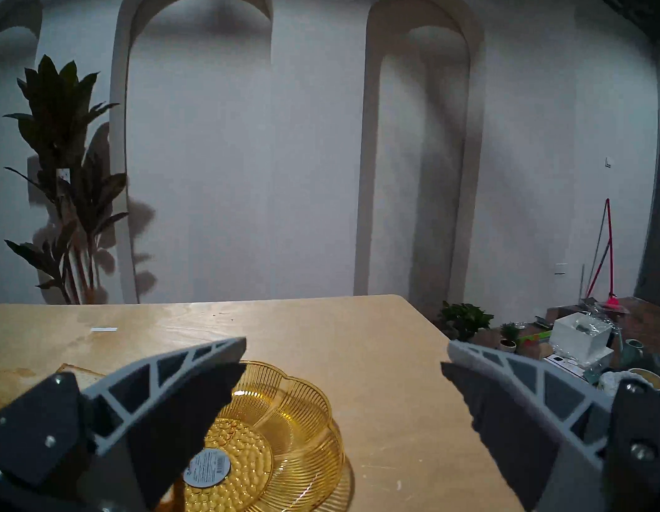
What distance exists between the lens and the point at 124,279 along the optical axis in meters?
1.60

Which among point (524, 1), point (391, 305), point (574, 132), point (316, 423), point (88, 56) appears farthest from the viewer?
point (574, 132)

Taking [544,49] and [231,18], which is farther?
[544,49]

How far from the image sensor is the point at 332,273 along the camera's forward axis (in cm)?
178.7

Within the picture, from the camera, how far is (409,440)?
0.26 metres

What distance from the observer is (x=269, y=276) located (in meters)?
1.72

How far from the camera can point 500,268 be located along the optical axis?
202.5cm

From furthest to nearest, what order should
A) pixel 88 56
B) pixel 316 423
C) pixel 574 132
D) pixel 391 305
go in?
1. pixel 574 132
2. pixel 88 56
3. pixel 391 305
4. pixel 316 423

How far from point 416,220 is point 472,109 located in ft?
2.72

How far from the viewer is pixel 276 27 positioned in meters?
1.43

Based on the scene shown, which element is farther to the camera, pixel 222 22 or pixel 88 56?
pixel 222 22

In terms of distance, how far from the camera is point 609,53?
2081mm

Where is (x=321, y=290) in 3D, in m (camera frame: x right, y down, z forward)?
(-0.054, 0.203, 1.798)

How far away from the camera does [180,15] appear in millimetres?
1472

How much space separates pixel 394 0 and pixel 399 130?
0.83m

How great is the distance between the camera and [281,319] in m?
0.51

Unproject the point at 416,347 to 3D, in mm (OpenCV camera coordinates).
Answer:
(124, 132, 424)

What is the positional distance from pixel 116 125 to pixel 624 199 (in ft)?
13.59

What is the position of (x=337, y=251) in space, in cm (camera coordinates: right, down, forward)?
(4.1, -2.7, 175.9)

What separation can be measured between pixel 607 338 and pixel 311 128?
1.92m

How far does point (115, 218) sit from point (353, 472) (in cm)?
163.2

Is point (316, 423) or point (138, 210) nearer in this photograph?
point (316, 423)

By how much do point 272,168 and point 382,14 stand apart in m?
1.21
